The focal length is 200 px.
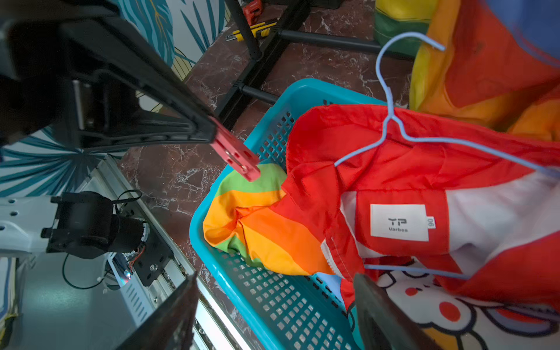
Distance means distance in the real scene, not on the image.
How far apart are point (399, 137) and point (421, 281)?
132mm

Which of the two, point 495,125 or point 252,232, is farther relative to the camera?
point 252,232

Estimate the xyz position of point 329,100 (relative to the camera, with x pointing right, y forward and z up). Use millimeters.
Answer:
(73, 267, 91)

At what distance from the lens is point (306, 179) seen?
22.1 centimetres

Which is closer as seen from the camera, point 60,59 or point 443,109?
point 60,59

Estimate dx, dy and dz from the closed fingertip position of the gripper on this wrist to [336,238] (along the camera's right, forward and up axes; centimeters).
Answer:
(5.8, 9.2, -0.9)

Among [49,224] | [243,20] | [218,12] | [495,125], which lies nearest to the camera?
[495,125]

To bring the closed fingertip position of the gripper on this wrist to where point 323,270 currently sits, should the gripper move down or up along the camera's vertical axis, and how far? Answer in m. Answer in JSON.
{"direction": "down", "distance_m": 0.045}

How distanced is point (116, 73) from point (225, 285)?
0.200 meters

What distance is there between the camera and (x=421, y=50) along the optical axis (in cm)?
22.4

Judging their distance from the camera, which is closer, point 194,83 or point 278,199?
point 278,199

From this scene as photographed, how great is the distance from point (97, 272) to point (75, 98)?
1.584 ft

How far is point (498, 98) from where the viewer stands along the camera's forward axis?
157 mm

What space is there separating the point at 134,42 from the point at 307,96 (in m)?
0.215

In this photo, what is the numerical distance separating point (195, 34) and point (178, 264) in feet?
2.047

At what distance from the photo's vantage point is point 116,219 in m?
0.344

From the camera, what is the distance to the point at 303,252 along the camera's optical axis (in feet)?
0.715

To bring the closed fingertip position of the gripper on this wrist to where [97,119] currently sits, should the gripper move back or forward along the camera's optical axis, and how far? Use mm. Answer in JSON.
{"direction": "forward", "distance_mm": 20}

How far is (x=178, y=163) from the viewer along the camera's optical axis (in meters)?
0.463

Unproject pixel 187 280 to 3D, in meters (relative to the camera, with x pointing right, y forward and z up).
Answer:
(-0.039, 0.087, -0.045)

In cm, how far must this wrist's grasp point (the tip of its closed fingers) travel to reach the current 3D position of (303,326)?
16.6

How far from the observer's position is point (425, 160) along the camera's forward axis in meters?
0.186

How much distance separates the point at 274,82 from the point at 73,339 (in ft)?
2.066

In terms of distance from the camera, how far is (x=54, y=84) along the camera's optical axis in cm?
9.8

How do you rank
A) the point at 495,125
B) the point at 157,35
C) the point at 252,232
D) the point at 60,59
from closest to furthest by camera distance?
the point at 60,59 → the point at 495,125 → the point at 252,232 → the point at 157,35

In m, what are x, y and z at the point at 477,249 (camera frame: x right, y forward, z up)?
(0.166, 0.161, -0.059)

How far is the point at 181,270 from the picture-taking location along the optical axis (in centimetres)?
36.2
